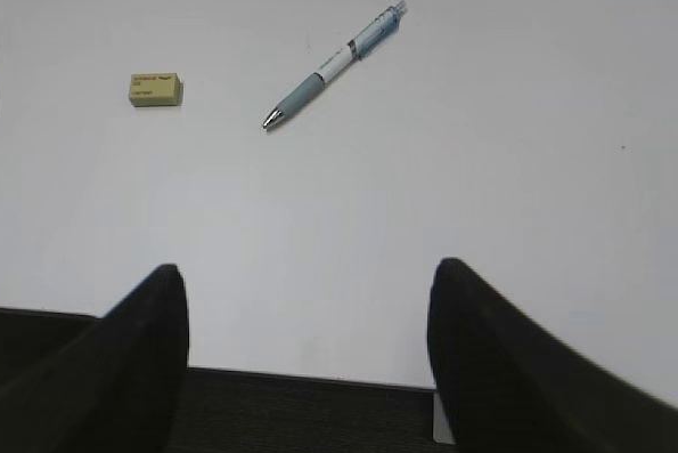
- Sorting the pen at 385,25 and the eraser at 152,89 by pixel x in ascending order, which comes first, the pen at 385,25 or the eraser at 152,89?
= the eraser
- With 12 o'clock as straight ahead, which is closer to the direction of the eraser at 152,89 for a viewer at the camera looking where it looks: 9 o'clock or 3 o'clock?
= 9 o'clock
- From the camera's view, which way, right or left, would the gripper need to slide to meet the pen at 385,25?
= right
